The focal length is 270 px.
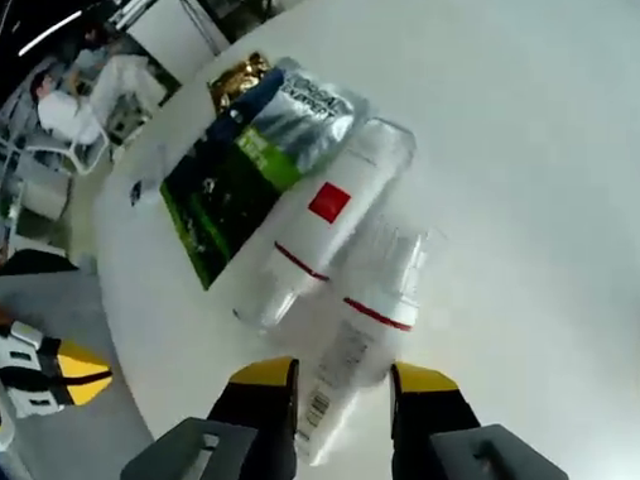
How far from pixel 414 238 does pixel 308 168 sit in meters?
0.073

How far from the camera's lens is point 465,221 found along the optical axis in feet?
0.401

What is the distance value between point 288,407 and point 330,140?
5.52 inches

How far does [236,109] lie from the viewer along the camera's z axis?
0.631 ft

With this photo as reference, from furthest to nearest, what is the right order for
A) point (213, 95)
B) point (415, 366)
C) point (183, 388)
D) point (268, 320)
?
point (213, 95)
point (183, 388)
point (268, 320)
point (415, 366)

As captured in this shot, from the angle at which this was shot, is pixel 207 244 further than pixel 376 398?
Yes

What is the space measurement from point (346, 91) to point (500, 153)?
108 millimetres

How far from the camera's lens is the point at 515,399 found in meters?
0.091

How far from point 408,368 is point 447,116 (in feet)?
0.464

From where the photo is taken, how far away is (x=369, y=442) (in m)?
0.110

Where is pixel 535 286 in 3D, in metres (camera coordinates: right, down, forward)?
(0.109, 0.024, 0.102)

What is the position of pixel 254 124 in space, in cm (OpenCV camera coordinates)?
(-4.9, -8.4, 17.9)

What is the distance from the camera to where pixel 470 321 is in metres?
0.111

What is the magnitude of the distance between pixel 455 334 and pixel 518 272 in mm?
46

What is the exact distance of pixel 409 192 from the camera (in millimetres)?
135

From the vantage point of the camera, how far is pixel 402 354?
0.385 feet

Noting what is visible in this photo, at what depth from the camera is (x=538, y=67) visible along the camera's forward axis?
0.124m

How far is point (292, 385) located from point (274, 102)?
182mm

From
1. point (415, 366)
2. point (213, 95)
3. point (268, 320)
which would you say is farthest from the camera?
point (213, 95)

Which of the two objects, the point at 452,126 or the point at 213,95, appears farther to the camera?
the point at 213,95

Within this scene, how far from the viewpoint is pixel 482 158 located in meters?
0.126

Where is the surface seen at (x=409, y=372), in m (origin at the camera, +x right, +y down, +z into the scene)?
(0.034, 0.052, 0.091)

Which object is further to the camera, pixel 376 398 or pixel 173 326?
pixel 173 326
